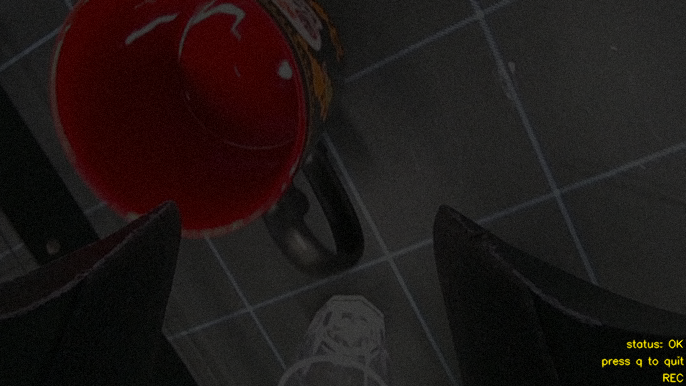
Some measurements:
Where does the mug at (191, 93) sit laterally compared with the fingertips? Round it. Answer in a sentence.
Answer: The left/right displacement of the mug at (191, 93) relative to the tool tip is 7 cm to the left.
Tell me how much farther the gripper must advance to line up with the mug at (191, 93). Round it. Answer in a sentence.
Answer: The forward distance from the fingertips along the gripper's axis to the mug at (191, 93) is 13 cm.
